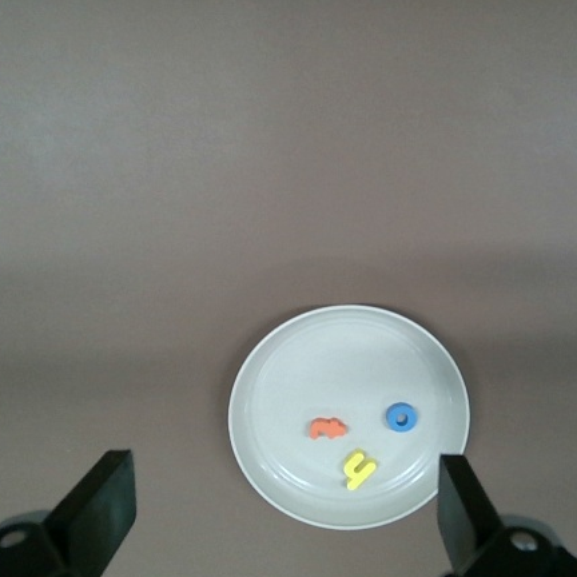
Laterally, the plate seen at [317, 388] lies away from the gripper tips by 7 millimetres right.
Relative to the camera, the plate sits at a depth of 440 millimetres.
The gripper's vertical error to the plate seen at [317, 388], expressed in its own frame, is 66 millimetres down.
